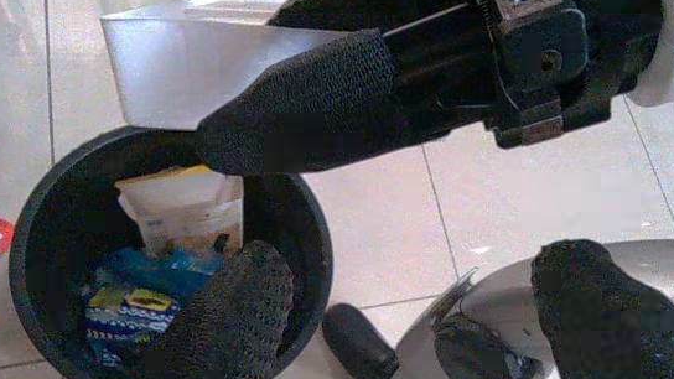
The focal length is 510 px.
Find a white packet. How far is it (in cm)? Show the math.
Pixel: (185, 213)
Opposite edges: (130, 215), (242, 203)
Span in the image = √((242 - 130)² + (215 - 203)²) = 113 px
Physical span ≈ 10.8 cm
Depth = focal length · physical span / span in the image = 510 · 10.8 / 113 = 48.7 cm
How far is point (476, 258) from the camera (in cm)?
81.9
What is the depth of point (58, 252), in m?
0.442
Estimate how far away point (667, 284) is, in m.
0.252
